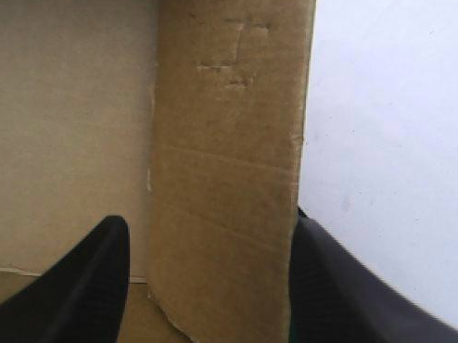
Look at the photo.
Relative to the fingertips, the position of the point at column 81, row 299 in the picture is lower.
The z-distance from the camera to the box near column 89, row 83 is 273 millimetres.
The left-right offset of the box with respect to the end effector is 70 millimetres to the left.
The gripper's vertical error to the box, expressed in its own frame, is 2 millimetres up.
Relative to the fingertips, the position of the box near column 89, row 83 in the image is higher.
